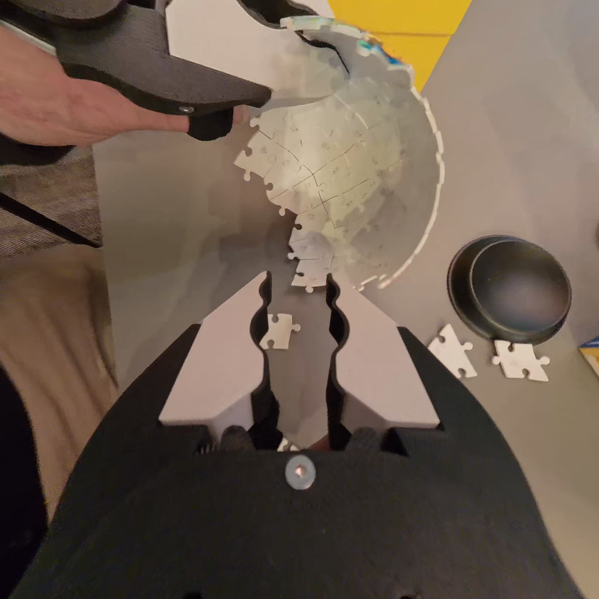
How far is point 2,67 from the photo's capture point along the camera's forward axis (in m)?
0.094

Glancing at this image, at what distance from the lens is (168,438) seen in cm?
5.9

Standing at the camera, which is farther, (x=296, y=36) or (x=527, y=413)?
(x=527, y=413)

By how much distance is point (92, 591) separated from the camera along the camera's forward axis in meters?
0.036

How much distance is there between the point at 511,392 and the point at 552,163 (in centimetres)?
20.5

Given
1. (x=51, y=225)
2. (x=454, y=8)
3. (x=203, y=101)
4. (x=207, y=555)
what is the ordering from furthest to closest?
(x=51, y=225), (x=454, y=8), (x=203, y=101), (x=207, y=555)

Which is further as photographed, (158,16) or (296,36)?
(296,36)

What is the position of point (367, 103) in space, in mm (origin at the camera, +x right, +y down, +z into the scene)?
(40, -115, 147)

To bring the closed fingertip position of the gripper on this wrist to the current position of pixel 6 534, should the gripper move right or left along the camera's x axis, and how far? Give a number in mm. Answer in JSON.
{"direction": "left", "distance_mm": 180}

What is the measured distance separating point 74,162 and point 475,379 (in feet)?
4.963

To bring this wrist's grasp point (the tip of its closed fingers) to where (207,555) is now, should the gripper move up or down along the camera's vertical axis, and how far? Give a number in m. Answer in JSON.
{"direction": "down", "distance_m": 0.055}

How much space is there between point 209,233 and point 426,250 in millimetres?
182

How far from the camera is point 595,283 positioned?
0.198 metres

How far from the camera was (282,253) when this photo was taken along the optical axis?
8.26 inches

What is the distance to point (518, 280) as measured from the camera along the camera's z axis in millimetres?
187

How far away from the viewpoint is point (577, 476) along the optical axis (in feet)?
0.553

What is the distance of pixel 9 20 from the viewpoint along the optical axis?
77 millimetres

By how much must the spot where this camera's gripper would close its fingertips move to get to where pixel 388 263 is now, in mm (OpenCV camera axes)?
(55, -8, 5)

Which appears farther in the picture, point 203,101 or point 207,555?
point 203,101

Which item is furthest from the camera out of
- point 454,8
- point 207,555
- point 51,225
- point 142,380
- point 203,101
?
point 51,225

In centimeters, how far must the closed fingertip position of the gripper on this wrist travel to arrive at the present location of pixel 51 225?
76.4

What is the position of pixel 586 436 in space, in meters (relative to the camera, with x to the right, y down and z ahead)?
(0.199, 0.095, 0.174)

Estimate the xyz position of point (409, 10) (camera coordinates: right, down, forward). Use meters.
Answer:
(0.077, -0.203, 0.177)

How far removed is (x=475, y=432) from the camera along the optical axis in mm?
61

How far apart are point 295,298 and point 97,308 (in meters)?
0.175

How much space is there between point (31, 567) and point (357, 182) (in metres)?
0.215

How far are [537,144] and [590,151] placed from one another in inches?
1.79
